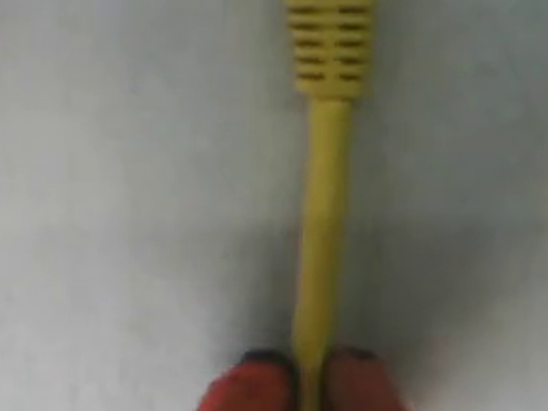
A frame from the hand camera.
Measured from the camera, point 282,88 is 4.8in away.
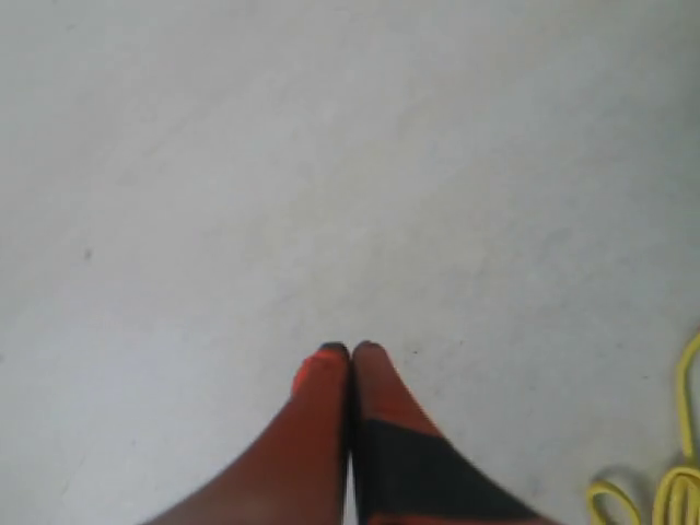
Measured from the camera, point 212,260 is 12.1in away.
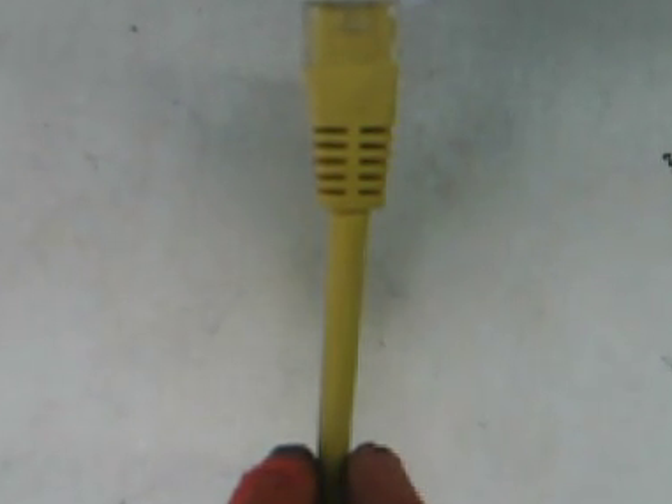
Measured from the camera, point 468,210 is 6.4in away.
